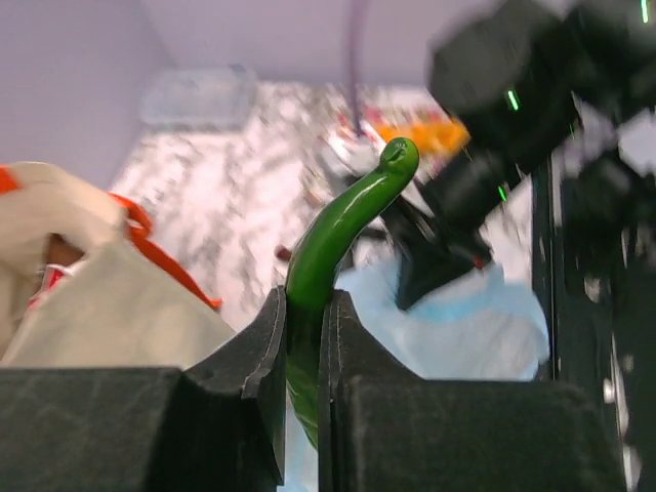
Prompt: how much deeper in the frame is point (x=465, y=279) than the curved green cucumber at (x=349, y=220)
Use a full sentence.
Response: Point (x=465, y=279) is more remote from the camera than the curved green cucumber at (x=349, y=220) by 249 millimeters.

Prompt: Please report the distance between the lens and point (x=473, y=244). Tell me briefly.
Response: The camera depth at point (x=473, y=244) is 302 millimeters.

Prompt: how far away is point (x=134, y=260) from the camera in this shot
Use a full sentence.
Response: As far as I can tell, point (x=134, y=260) is 351 millimeters from the camera.

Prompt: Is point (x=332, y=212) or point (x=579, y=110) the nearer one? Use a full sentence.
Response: Between point (x=332, y=212) and point (x=579, y=110), the one that comes first in depth is point (x=332, y=212).

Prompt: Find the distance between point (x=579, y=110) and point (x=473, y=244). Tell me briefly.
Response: Going straight from point (x=579, y=110) to point (x=473, y=244) covers 111 millimeters.

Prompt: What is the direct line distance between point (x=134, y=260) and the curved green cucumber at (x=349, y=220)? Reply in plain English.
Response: Straight-line distance, point (x=134, y=260) to the curved green cucumber at (x=349, y=220): 299 millimeters.

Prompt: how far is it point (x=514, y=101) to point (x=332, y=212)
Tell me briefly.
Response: Point (x=514, y=101) and point (x=332, y=212) are 157 millimeters apart.

